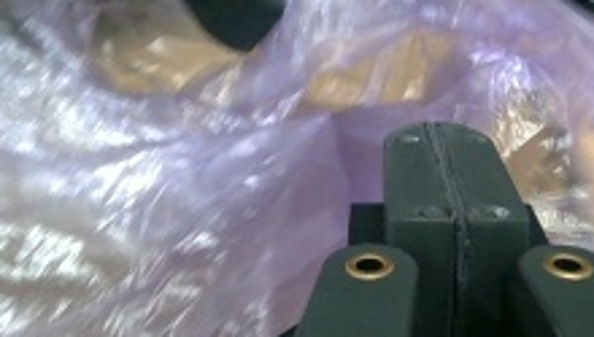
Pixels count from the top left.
depth reading for the spot at (349, 327) (mm) = 65
camera depth of the spot at (371, 287) (mm) = 71
sensor-to-spot at (492, 238) distance (mm) = 81
